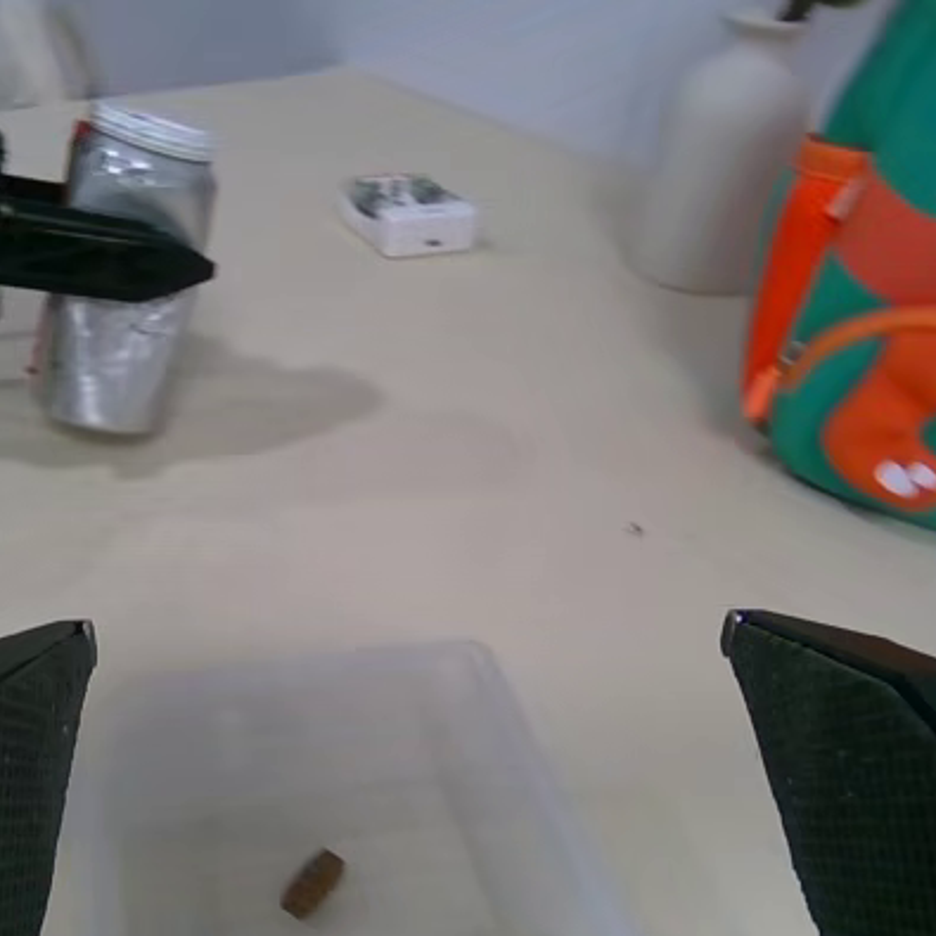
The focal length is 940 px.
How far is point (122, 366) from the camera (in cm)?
34.9
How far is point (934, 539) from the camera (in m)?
0.370
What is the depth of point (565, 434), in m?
0.409
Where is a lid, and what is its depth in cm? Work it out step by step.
Position in the image: (152, 131)
Edges: (94, 114), (211, 151)
Apparent size = √((211 - 94)² + (151 - 114)²) = 123 px
Physical size ≈ 4.1 cm
Distance from the camera = focal length · physical size / apparent size = 940 · 4.1 / 123 = 31.3 cm
